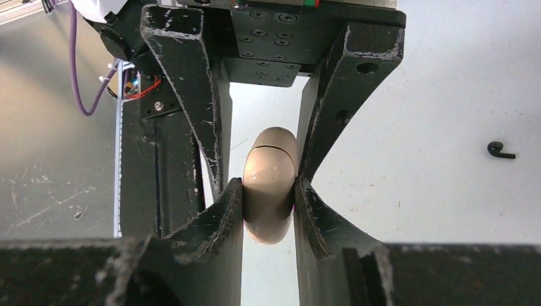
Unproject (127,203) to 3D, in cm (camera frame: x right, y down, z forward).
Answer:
(-20.4, 7.2, 44.7)

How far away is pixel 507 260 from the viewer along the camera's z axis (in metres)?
0.03

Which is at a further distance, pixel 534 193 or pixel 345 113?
pixel 534 193

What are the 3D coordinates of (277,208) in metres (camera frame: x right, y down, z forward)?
(0.003, 0.024, 0.132)

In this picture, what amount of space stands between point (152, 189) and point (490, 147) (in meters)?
0.44

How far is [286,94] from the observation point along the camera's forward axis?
0.46 meters

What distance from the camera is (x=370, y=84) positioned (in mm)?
120

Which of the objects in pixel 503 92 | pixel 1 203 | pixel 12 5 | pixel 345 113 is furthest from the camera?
pixel 12 5

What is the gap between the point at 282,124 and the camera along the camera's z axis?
444 millimetres

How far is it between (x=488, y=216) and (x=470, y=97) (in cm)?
15.3

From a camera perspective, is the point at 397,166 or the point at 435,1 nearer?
the point at 397,166

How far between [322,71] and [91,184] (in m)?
0.45

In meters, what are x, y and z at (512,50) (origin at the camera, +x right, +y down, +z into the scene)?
(0.323, -0.137, 0.411)

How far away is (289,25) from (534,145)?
1.296ft

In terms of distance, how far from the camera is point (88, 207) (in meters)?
0.46

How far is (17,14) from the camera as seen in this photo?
2.234 feet

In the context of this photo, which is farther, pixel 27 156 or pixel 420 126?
pixel 27 156

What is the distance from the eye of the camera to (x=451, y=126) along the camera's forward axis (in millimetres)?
392

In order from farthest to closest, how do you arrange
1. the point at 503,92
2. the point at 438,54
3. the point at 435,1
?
the point at 435,1, the point at 438,54, the point at 503,92

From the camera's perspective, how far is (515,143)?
369mm

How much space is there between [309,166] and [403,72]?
33.9cm

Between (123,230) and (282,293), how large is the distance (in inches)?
9.24

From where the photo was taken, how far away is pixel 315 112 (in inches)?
5.59
